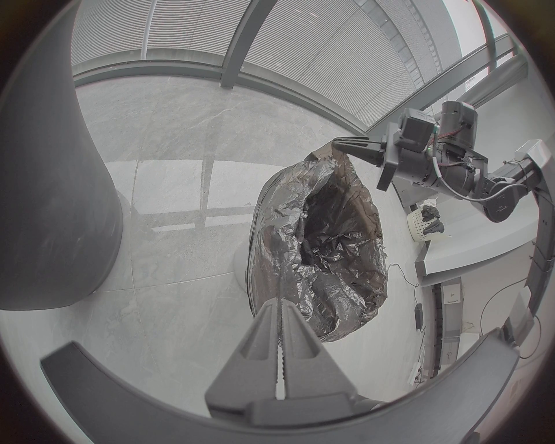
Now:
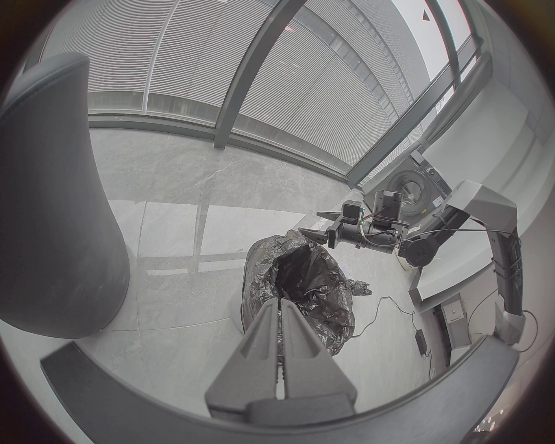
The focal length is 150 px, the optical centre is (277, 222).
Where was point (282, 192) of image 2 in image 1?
[297, 138]
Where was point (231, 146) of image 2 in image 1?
[240, 86]
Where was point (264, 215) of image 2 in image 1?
[277, 160]
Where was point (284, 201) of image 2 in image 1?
[299, 148]
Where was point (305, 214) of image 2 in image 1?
hidden
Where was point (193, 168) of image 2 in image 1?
[197, 107]
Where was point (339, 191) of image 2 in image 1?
hidden
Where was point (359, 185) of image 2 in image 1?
hidden
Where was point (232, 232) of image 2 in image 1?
[241, 176]
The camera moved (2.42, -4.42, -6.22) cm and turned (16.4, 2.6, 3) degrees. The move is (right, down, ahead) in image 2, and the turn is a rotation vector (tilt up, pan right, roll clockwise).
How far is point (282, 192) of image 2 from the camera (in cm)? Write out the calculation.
Match in image 1: (297, 138)
Lens distortion: too large to triangulate
Depth by eye ≈ 84.0 cm
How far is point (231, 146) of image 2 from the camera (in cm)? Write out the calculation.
Match in image 1: (240, 86)
Lens distortion: too large to triangulate
Depth by eye ≈ 88.1 cm
